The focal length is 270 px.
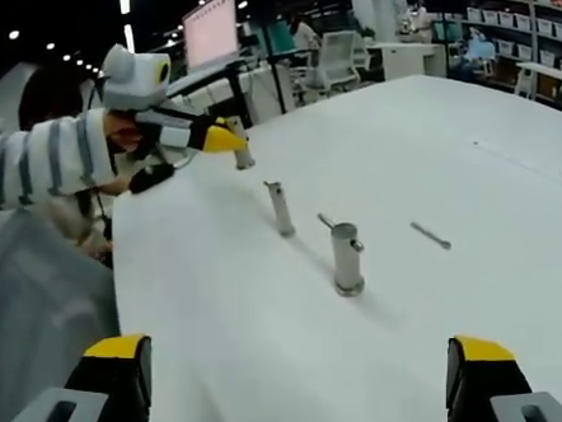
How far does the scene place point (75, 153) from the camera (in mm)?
253

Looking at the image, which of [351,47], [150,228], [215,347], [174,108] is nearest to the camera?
[215,347]

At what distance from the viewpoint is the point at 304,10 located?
4588mm

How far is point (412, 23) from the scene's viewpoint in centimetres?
318.9

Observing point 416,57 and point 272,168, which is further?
point 416,57

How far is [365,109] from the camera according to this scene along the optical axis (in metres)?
0.61

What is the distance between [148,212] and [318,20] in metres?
6.10

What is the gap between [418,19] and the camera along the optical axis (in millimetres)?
3032

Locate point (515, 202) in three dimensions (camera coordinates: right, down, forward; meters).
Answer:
(0.292, -0.014, 0.242)

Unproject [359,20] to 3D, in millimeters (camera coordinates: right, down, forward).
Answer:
(1713, -4345, 4826)

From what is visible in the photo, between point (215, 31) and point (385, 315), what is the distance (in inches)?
32.96

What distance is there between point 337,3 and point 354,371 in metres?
6.64

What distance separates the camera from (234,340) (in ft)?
0.67

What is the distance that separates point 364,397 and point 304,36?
15.380ft

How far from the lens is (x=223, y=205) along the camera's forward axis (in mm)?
386

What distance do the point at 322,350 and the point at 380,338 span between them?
0.148 feet

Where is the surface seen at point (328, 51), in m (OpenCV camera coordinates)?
(0.405, -1.412, 2.055)

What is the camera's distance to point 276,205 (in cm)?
27.4

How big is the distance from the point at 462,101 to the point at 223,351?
796 mm

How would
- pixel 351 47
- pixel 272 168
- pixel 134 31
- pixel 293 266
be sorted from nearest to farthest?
pixel 293 266 < pixel 272 168 < pixel 351 47 < pixel 134 31

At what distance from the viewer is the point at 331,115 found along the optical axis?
2.033ft

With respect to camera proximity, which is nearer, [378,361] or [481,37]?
[378,361]

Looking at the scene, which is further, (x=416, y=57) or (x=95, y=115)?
(x=416, y=57)
